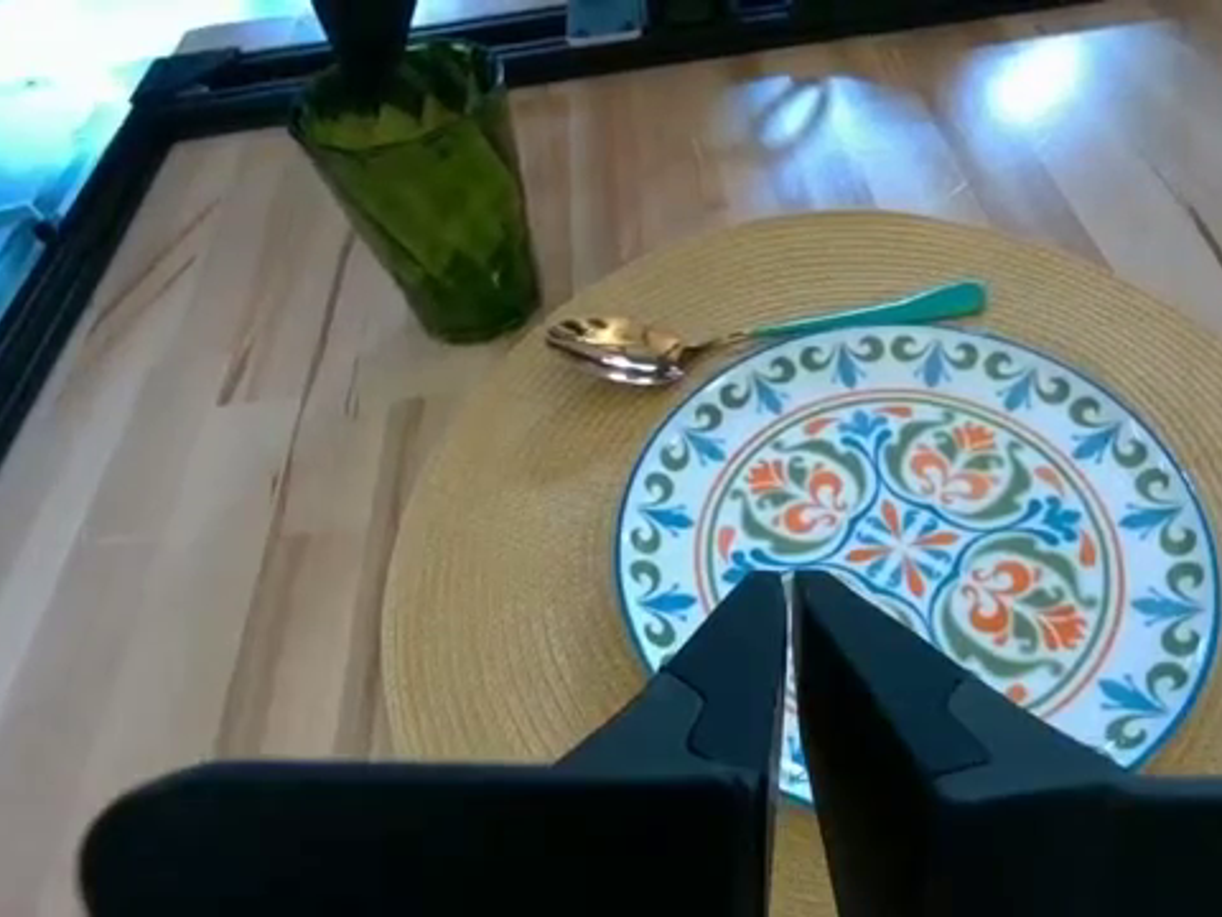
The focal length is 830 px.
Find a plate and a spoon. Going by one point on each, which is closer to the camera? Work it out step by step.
Plate: pixel (915, 459), depth ≈ 31.6 cm
Spoon: pixel (632, 352), depth ≈ 35.6 cm
Compare the depths: 31.6 < 35.6
Closer: plate
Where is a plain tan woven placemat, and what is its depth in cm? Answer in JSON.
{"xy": [512, 666], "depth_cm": 28.8}
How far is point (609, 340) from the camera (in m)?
0.358
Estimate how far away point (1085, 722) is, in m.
0.245
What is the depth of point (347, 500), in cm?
34.3
